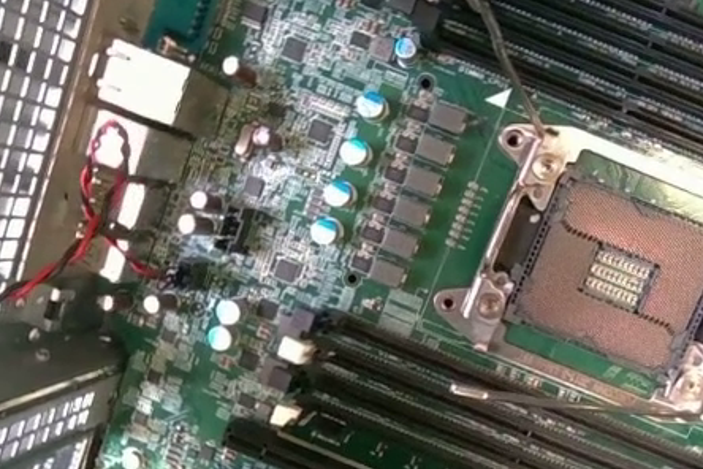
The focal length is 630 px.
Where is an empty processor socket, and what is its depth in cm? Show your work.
Location: (615, 274)
Edges: (591, 349), (647, 205)
Span in pixels = √((647 − 591)² + (349 − 205)²) = 155 px
Actual span ≈ 4.9 cm
Distance from the camera = focal length × actual span / span in pixels = 630 × 4.9 / 155 = 19.9 cm
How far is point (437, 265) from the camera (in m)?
0.204
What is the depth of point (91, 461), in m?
0.221
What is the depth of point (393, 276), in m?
0.200
